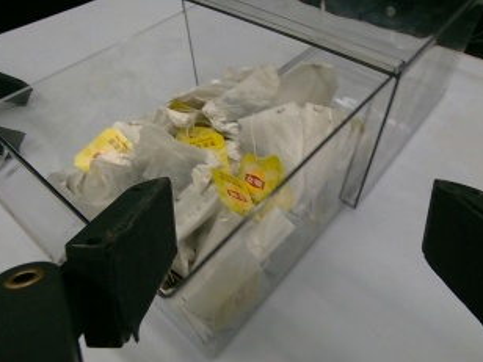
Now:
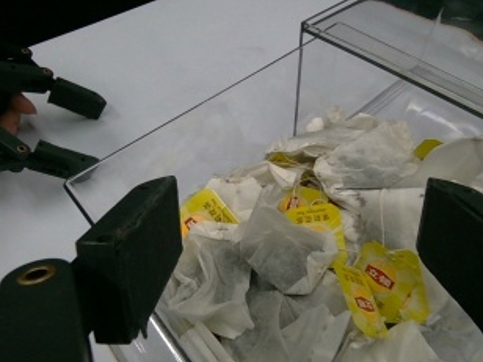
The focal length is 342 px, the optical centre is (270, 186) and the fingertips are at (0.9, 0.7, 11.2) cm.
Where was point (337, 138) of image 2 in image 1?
[223, 86]
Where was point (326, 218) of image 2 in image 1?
[213, 144]
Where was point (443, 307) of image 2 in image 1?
[302, 195]
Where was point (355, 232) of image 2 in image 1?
[237, 154]
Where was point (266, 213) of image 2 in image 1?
[152, 131]
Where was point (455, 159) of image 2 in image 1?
[305, 84]
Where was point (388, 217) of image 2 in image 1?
[257, 133]
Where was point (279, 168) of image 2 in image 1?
[175, 112]
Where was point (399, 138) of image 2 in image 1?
[269, 79]
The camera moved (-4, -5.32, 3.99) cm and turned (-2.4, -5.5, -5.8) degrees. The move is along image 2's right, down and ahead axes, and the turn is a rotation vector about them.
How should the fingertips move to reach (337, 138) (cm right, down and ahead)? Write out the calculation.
In image 1: (223, 86)
Lens distortion: small
With the camera's turn undone = (223, 86) rotated by (2.4, 5.5, 5.8) degrees = (267, 68)
Shift in x = 267 − 337 = -70 px
Pixels from centre = 267 − 270 = -3 px
Depth = (focal length × move right − pixels from centre × move ahead) ÷ shift = (342 × (-4) − (-3) × 3.99) ÷ (-70) = (-1368 − (-11.97)) ÷ (-70) = -1356.03 ÷ (-70) = 19.4 cm
Right of the camera = (x − centre x) × depth ÷ focal length = (337 − 270) × 19.4 ÷ 342 = 3.8 cm
Down from the camera = (y − centre y) × depth ÷ focal length = (138 − 186) × 19.4 ÷ 342 = -2.7 cm
Offset = (right, down, depth) − fingertips = (3.8, -2.7, 19.4) − (0.9, 0.7, 11.2) = (2.9, -3.4, 8.2) cm
Would the fingertips close on that exact spot? no
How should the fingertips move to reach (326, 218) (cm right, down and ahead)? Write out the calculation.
In image 1: (213, 144)
Lens distortion: small
With the camera's turn undone = (213, 144) rotated by (2.4, 5.5, 5.8) degrees = (251, 126)
Shift in y = 126 − 218 = -92 px
Pixels from centre = 126 − 186 = -60 px
Depth = (focal length × move down − pixels from centre × move ahead) ÷ shift = (342 × (-5.32) − (-60) × 3.99) ÷ (-92) = (-1819.44 − (-239.4)) ÷ (-92) = -1580.04 ÷ (-92) = 17.2 cm
Right of the camera = (x − centre x) × depth ÷ focal length = (326 − 270) × 17.2 ÷ 342 = 2.8 cm
Down from the camera = (y − centre y) × depth ÷ focal length = (218 − 186) × 17.2 ÷ 342 = 1.6 cm
Offset = (right, down, depth) − fingertips = (2.8, 1.6, 17.2) − (0.9, 0.7, 11.2) = (1.9, 0.9, 6.0) cm
Would the fingertips close on that exact spot? no
